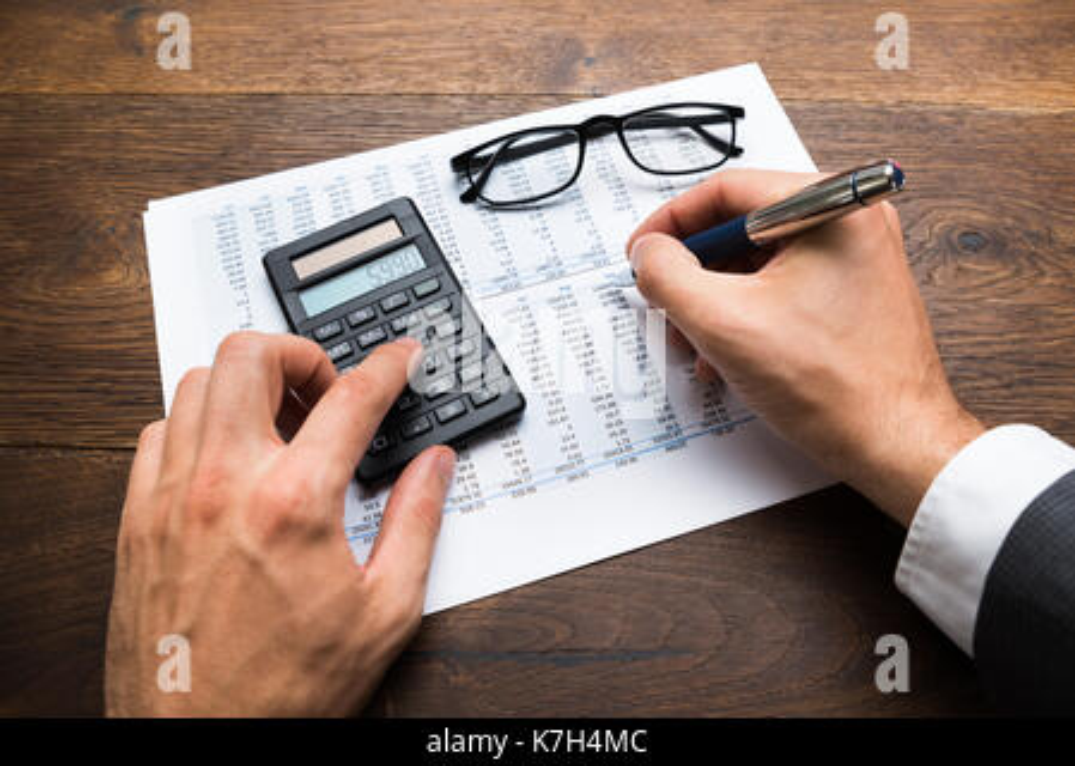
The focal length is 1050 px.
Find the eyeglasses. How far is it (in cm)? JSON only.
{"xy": [568, 147], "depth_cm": 51.9}
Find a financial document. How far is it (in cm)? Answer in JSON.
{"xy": [547, 329], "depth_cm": 47.4}
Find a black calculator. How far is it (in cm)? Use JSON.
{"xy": [386, 307], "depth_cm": 46.0}
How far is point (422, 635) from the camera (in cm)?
41.9
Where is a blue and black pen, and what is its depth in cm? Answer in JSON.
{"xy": [798, 211], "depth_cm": 41.3}
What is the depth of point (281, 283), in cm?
46.9
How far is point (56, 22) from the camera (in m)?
0.55
